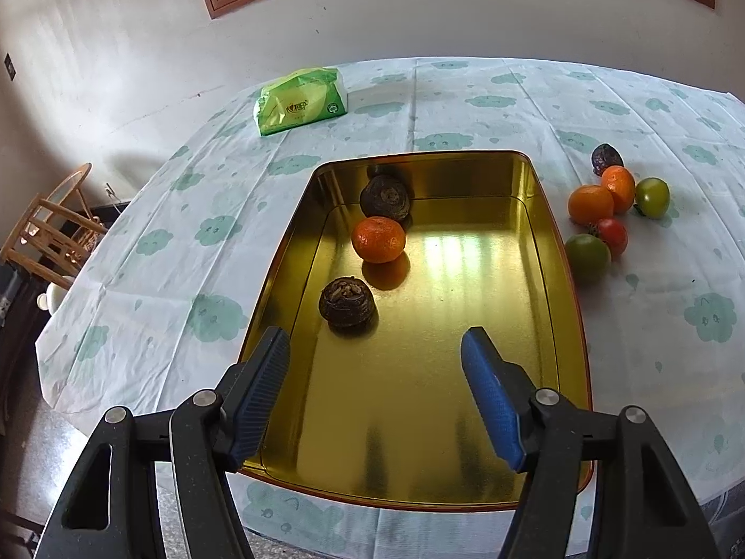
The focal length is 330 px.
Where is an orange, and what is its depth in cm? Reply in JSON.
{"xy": [378, 240], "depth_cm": 22.8}
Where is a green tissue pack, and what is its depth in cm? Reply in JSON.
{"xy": [307, 95], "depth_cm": 42.3}
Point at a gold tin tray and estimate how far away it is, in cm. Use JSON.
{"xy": [375, 421], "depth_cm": 17.1}
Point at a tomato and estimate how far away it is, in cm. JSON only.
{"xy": [609, 230], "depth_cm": 19.4}
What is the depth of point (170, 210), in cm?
37.7
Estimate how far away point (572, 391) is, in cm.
13.1
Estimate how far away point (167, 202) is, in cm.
39.4
